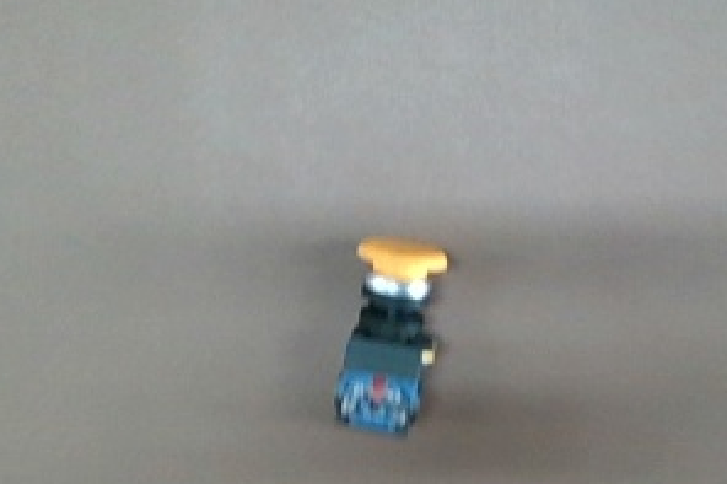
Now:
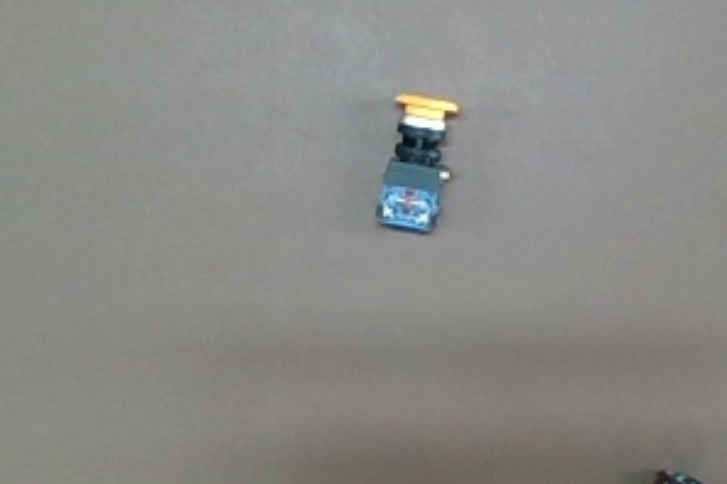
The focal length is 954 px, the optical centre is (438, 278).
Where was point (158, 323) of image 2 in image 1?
out of view
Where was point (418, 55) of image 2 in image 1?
[393, 181]
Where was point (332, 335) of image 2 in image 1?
out of view
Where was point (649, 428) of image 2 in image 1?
out of view
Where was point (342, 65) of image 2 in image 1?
[288, 194]
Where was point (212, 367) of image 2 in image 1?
out of view
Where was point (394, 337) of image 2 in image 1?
out of view
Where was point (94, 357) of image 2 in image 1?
out of view
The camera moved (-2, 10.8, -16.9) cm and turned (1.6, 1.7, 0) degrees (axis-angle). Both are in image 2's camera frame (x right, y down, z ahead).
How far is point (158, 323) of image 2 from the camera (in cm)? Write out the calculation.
Same point in image 1: out of view, so can't triangulate
Depth by eye ≈ 61.1 cm
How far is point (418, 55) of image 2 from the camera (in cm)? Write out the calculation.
Same point in image 1: (393, 181)
Lens distortion: small
With the camera's turn undone = (393, 181) rotated by (-1.6, -1.7, 0) degrees = (365, 208)
Parallax in y = 208 - 55 = 153 px
Pixels from centre = 208 - 278 = -70 px
Depth = (focal length · move down - pixels from centre · move ahead) / parallax = (954 · 10.8 - (-70) · (-16.9)) / 153 = (10303.2 - 1183) / 153 = 9120.2 / 153 = 59.6 cm
